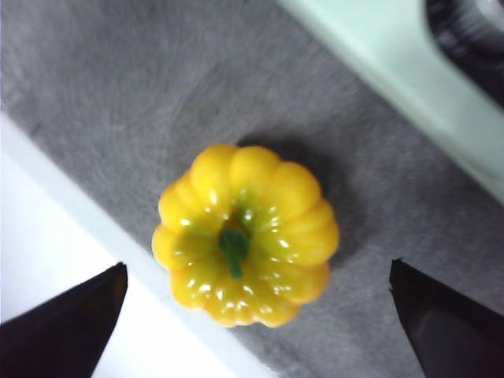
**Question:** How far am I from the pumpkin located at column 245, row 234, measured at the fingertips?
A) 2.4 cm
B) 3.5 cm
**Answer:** A) 2.4 cm

